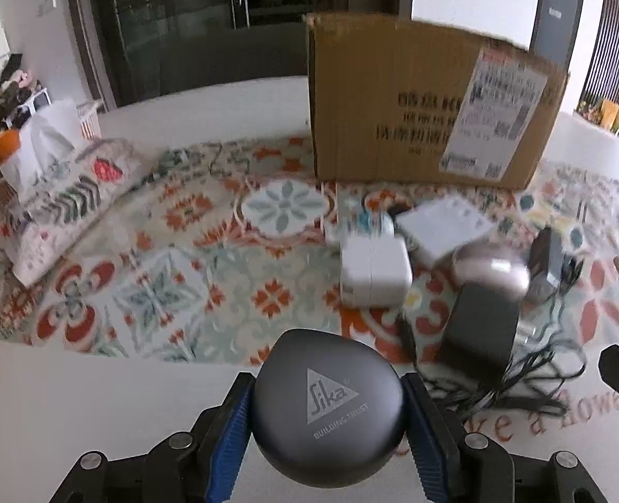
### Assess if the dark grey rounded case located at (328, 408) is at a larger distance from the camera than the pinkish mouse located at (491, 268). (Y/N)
N

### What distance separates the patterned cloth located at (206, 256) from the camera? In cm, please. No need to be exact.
Looks like 25 cm.

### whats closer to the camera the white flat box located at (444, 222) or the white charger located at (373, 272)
It looks like the white charger is nearer.

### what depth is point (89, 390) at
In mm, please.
I'd say 173 mm.

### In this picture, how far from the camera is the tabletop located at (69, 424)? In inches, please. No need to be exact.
The tabletop located at (69, 424) sits about 6 in away.

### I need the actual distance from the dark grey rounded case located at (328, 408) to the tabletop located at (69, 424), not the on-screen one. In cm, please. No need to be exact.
The distance is about 20 cm.

